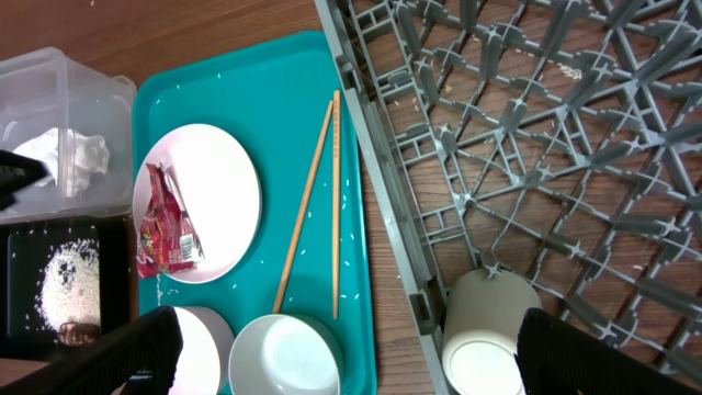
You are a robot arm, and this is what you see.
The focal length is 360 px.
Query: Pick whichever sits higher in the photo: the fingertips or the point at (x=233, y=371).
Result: the fingertips
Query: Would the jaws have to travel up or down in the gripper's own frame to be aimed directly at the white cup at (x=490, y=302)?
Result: down
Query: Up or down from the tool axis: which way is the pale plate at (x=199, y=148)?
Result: down
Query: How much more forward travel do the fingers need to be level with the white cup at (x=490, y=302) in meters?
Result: 0.129 m
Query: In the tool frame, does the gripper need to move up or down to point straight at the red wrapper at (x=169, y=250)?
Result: down
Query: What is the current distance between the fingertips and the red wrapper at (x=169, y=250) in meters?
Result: 0.387 m
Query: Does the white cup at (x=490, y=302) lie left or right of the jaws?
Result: right
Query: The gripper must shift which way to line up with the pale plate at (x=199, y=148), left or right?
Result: left
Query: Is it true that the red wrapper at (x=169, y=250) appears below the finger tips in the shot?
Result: no
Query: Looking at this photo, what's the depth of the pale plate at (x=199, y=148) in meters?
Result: 0.427 m
